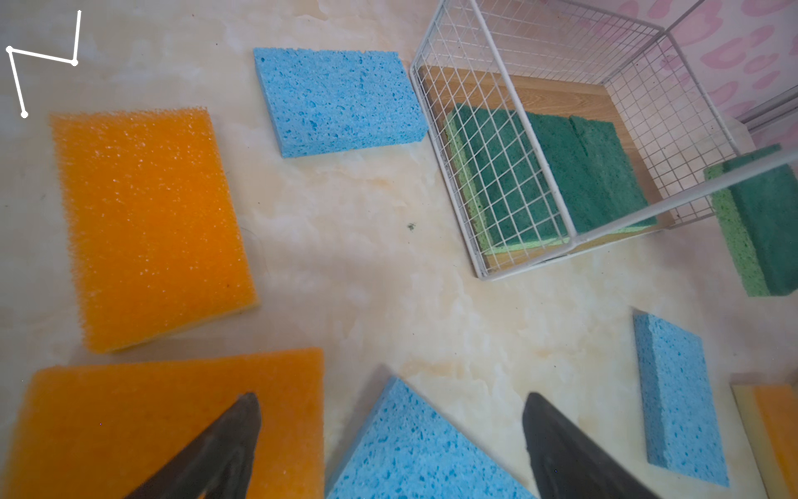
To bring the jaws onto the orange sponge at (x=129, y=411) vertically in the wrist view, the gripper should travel 22 mm down.
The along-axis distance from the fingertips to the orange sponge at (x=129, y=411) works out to 16 mm.
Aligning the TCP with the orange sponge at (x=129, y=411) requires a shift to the left.
